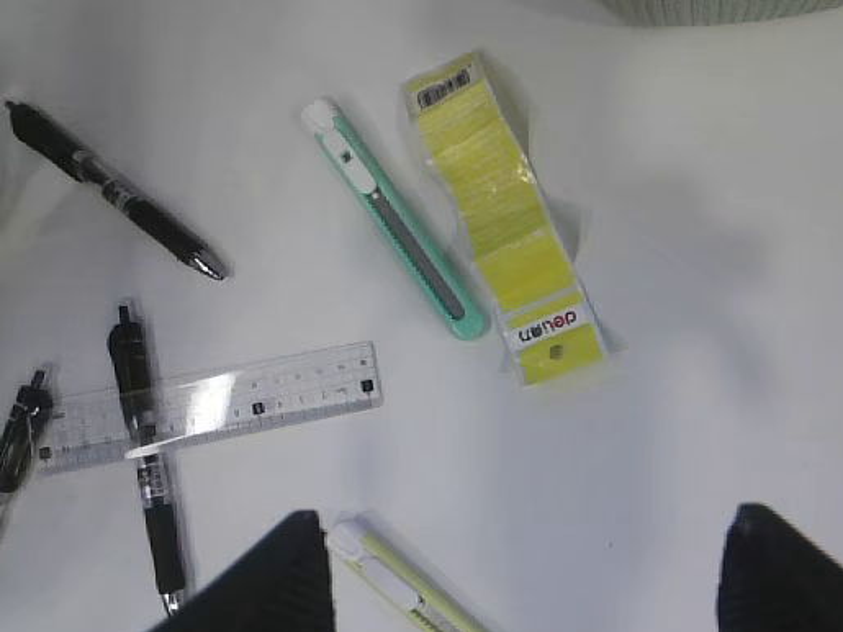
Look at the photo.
[request] How much should the hand move in the plane perpendicular to the gripper's axis to point right at the black pen near 30,123? Answer in a sentence.
[reply] You point straight at the black pen near 30,123 after moving 0.228 m left and 0.017 m up.
[request] Could you tell me how far to the left or right the ruler near 324,383 is from the fingers? Answer in a sentence.
[reply] Measured left/right from the fingertips, the ruler near 324,383 sits 0.082 m left.
[request] i need the depth for the black pen near 30,123
Answer in a sentence.
[reply] Seen from the camera, the black pen near 30,123 lies at a depth of 0.387 m.
